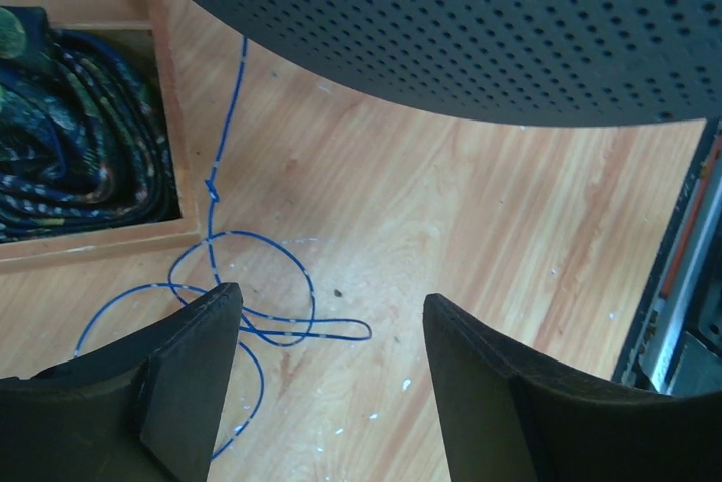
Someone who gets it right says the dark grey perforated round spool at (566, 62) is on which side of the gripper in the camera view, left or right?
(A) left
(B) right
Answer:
(B)
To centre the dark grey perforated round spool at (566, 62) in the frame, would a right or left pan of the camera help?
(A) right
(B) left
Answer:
(A)
